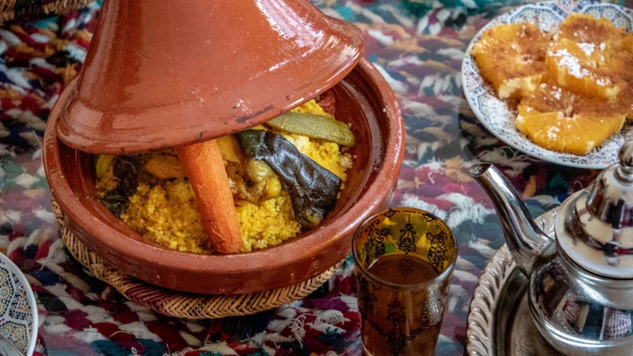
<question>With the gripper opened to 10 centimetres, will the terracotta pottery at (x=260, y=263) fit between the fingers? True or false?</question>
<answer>false</answer>
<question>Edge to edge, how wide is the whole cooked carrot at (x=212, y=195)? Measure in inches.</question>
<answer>roughly 1.0 inches</answer>
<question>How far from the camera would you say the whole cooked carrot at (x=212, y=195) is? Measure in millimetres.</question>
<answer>866 millimetres.</answer>
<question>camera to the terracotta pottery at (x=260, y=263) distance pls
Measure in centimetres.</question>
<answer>Maybe 83.6 centimetres.</answer>
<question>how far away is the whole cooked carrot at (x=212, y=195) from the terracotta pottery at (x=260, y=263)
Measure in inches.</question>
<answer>Just about 2.5 inches.</answer>
